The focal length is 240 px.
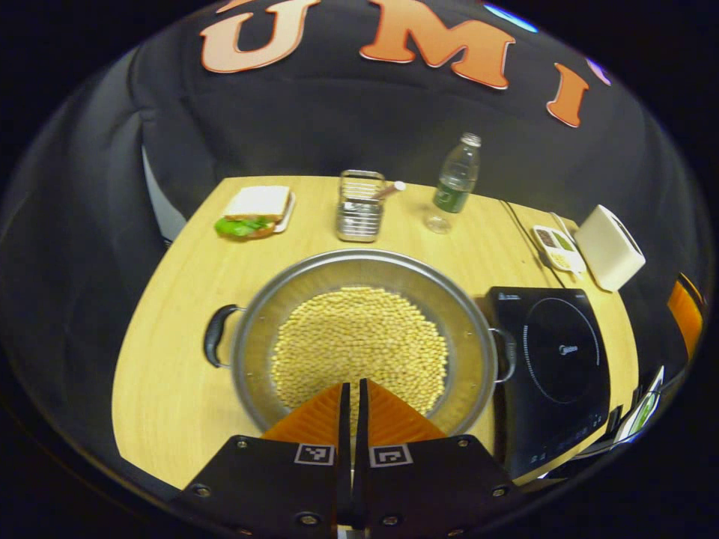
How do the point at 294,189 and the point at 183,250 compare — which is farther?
the point at 294,189

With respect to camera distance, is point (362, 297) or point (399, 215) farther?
point (399, 215)

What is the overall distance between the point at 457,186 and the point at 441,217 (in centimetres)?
8.3

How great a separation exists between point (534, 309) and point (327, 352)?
1.016ft

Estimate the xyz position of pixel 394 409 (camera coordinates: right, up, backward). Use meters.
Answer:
(0.019, -0.084, -0.106)

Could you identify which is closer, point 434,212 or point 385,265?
point 385,265

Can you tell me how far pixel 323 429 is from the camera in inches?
3.39

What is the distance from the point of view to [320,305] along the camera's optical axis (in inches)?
12.42

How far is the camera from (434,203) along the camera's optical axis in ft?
1.405

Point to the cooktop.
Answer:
(555, 374)

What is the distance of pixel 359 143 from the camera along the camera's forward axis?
509 millimetres

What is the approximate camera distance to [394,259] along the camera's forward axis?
30.6cm

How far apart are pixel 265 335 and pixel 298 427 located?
19.1cm

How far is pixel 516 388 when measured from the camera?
213 millimetres

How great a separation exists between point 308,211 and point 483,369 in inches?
17.33

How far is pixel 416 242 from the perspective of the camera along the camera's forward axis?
17.25 inches

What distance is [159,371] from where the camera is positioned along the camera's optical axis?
8.71 inches

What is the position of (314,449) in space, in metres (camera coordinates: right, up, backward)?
(-0.016, -0.077, -0.065)
